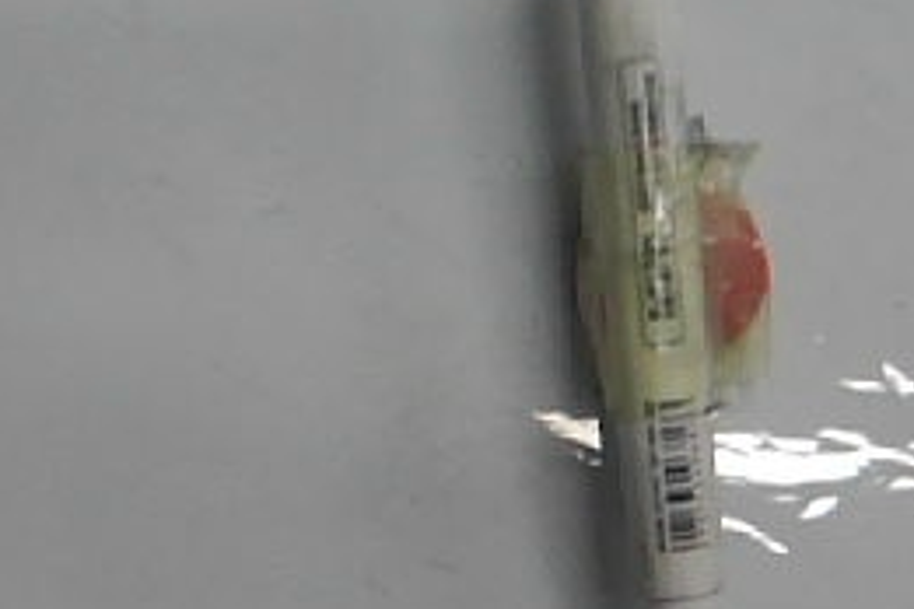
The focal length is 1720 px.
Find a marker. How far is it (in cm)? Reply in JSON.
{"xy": [646, 302], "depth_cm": 25.9}
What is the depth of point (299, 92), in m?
0.28
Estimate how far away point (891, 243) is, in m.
0.28
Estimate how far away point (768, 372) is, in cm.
28.0
